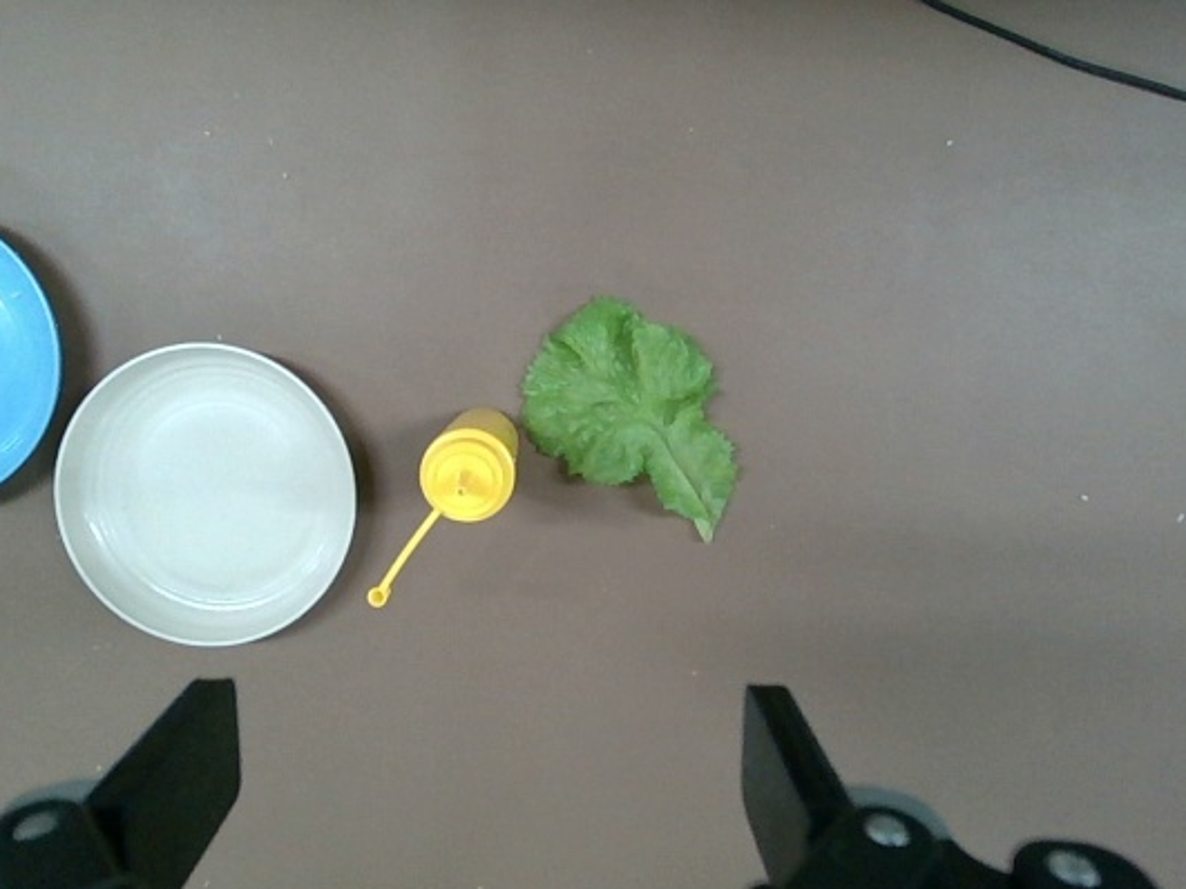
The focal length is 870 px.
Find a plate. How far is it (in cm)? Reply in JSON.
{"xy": [204, 481], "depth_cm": 57.4}
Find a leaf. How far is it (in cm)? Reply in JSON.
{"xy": [617, 387], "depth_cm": 55.9}
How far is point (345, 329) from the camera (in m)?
0.572
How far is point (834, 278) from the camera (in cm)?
56.3
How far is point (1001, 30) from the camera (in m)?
0.548
